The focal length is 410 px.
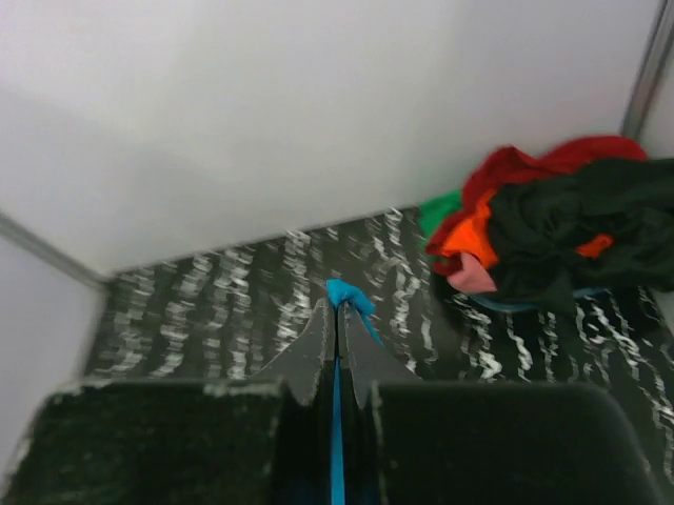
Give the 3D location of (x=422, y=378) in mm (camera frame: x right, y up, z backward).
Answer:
(130, -193, -655)

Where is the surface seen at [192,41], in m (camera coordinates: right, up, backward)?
(-0.202, 0.292, -0.552)

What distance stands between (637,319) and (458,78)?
1.469ft

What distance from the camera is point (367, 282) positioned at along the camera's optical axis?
0.781 meters

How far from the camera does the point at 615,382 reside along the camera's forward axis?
57.3 cm

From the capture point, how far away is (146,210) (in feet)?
2.754

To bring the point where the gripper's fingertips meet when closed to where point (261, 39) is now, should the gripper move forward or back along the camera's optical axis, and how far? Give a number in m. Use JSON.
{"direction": "forward", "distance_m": 0.404}

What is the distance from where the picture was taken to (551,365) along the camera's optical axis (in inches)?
24.02

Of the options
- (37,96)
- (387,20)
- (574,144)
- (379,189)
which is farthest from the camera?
(379,189)

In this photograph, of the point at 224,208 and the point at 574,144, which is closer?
the point at 574,144

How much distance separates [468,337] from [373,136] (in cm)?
36.9

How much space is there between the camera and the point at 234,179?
2.535ft

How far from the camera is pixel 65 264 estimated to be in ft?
3.126

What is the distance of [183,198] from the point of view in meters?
0.813

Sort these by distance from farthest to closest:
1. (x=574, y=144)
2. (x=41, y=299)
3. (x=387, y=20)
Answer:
(x=41, y=299), (x=574, y=144), (x=387, y=20)

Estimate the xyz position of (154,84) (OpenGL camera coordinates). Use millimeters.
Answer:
(-275, 254, -602)

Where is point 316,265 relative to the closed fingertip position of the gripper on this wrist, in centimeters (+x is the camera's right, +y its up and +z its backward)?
(-4.9, 0.2, -68.9)

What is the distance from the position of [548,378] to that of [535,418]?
0.659 metres

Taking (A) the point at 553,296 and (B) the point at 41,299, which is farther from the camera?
(B) the point at 41,299

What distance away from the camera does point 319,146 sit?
715 millimetres

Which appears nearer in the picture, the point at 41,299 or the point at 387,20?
the point at 387,20

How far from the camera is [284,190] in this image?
0.807 metres

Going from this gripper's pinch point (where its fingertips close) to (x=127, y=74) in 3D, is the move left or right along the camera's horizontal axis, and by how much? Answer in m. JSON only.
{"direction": "left", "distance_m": 0.304}

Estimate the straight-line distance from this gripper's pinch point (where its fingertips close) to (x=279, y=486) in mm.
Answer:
109

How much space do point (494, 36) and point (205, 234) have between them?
67.1cm

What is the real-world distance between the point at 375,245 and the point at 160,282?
50.6 cm

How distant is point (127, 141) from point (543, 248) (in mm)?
679
